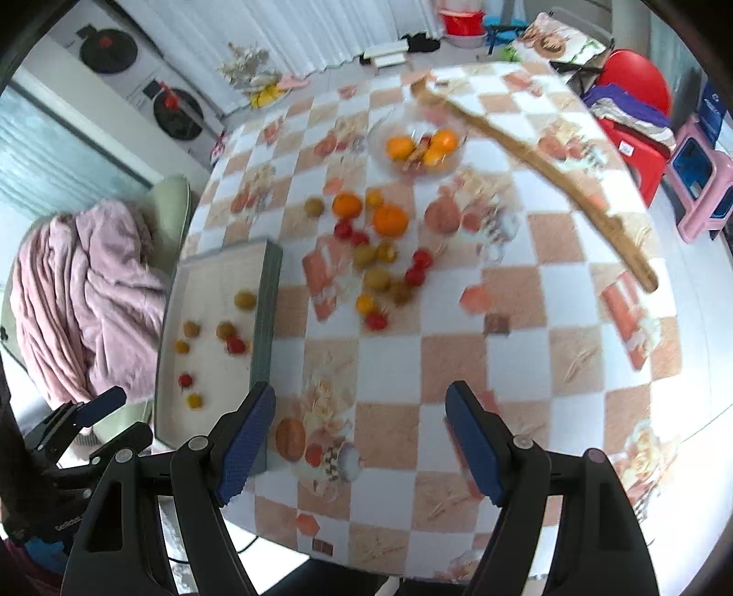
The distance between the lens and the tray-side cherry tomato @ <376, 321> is 27.5 cm.
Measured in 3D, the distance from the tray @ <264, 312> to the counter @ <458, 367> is 22.1 cm.
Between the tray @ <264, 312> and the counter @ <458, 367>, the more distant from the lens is the tray.
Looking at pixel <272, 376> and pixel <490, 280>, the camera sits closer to pixel <490, 280>.
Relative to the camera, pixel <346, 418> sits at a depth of 27.0 cm.
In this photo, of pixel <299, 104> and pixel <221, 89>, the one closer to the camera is pixel <299, 104>.
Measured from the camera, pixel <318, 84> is 155.9 cm away.
